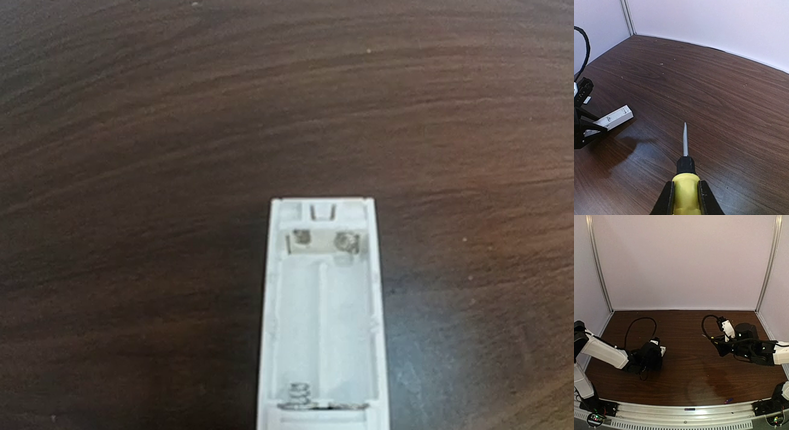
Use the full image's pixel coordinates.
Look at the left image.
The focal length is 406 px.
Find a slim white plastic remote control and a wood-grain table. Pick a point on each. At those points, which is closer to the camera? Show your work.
Slim white plastic remote control: at (321, 376), depth ≈ 9.2 cm
Wood-grain table: at (104, 148), depth ≈ 14.9 cm
Compare the depths: 9.2 < 14.9
Answer: slim white plastic remote control
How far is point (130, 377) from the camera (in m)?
0.115
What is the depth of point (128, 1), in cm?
19.7
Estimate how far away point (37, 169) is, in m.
0.146
